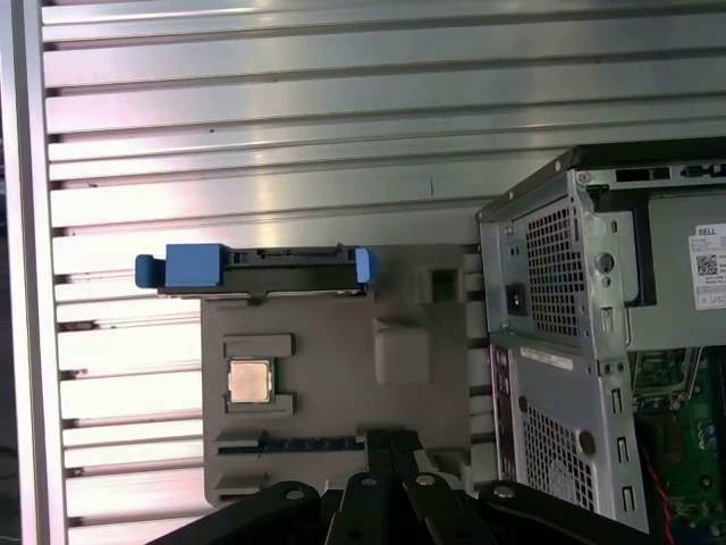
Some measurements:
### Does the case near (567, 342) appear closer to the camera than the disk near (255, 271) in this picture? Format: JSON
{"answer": false}

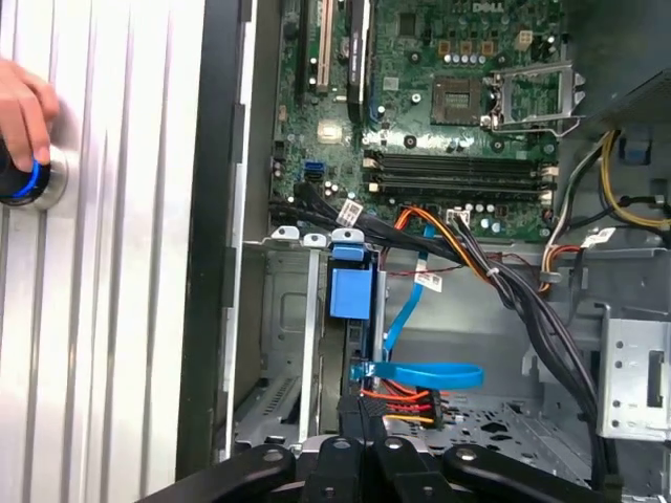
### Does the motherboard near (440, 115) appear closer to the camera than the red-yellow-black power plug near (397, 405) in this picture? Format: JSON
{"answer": false}

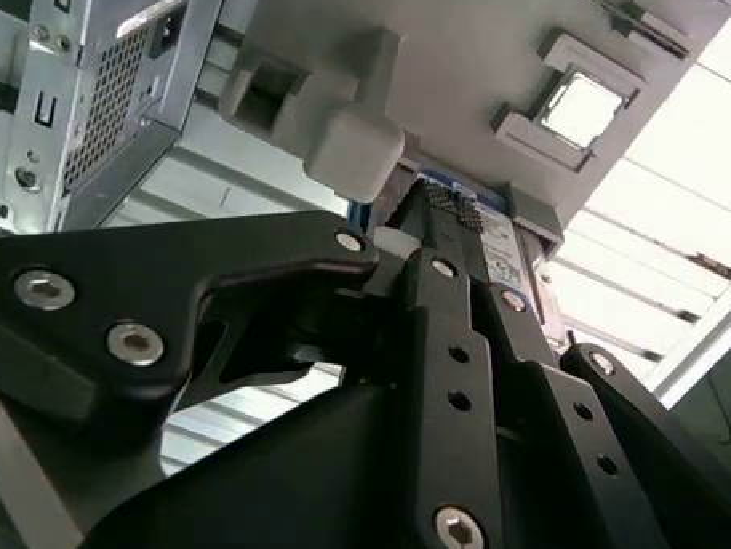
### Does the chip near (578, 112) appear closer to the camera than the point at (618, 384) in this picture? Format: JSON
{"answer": false}

